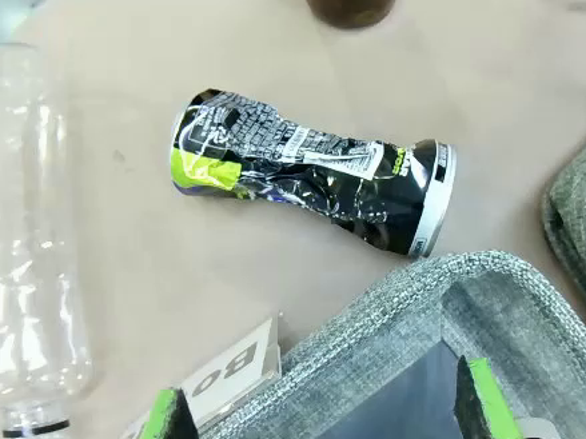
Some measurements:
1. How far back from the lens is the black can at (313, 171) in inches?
About 8.3 inches
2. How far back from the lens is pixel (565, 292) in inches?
About 8.8 inches
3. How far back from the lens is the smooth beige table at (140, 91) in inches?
About 11.2 inches
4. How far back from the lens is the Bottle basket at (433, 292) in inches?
About 6.7 inches
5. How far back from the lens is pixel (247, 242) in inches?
About 10.1 inches
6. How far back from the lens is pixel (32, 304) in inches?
About 9.5 inches
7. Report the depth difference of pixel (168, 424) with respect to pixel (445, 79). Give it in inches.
About -5.5 inches
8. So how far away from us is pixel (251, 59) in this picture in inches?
About 10.8 inches
